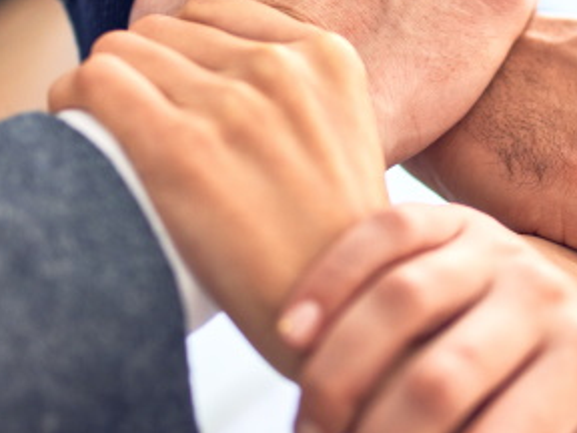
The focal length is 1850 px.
Find the depth of the white shirt cuff @ (175, 259). Tell me briefly.
Answer:
Depth: 60.0 centimeters.
What distance separates point (83, 349) from the camera? Tell me briefly.
Answer:
It's roughly 57.2 centimeters from the lens.
Camera distance of point (97, 399)? Tell me briefly.
Answer:
Approximately 57.7 centimeters.
Camera distance of point (377, 319)? Tell me briefly.
Answer:
58.6 centimeters or so.
